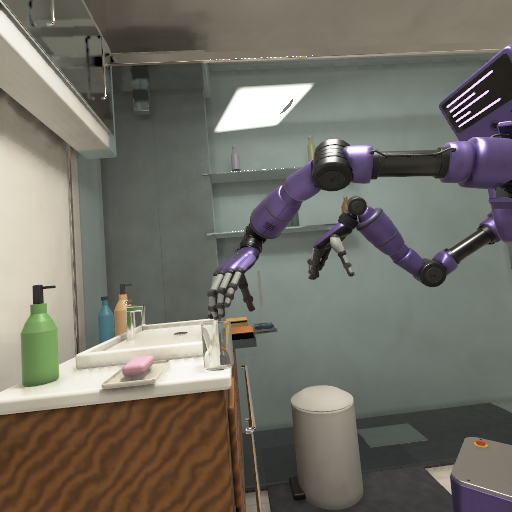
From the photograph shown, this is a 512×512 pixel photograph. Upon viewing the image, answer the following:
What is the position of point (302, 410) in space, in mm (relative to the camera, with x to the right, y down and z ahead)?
(212, 705, 1450)

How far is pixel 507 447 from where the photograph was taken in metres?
1.261

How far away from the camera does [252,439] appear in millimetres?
1347

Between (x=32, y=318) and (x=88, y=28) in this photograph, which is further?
(x=88, y=28)

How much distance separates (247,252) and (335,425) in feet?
2.860

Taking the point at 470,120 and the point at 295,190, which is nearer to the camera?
the point at 295,190

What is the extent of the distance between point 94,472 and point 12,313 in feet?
2.383

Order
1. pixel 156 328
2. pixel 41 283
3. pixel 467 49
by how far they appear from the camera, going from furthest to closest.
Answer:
pixel 467 49, pixel 156 328, pixel 41 283

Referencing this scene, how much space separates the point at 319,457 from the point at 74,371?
3.578 ft

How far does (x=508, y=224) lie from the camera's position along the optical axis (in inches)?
38.01

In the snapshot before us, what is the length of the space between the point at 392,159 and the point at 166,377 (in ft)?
2.706

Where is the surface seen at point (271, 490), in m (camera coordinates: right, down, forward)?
(0.075, 1.130, 1.532)

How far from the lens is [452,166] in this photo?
84.0 cm

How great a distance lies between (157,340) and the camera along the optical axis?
1.159 m

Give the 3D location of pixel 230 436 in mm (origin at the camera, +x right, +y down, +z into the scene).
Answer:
(-62, 440, 774)

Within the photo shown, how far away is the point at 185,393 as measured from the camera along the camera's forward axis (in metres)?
0.729

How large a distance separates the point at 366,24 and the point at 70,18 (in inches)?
67.86

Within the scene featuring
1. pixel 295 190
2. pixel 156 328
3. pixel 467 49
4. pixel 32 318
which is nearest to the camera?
pixel 32 318

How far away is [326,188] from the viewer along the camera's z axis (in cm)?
96.4

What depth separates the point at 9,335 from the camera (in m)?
1.123

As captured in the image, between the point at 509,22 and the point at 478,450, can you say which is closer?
the point at 478,450

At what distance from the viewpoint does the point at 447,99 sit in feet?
4.099

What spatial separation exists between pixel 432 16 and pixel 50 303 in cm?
273.6
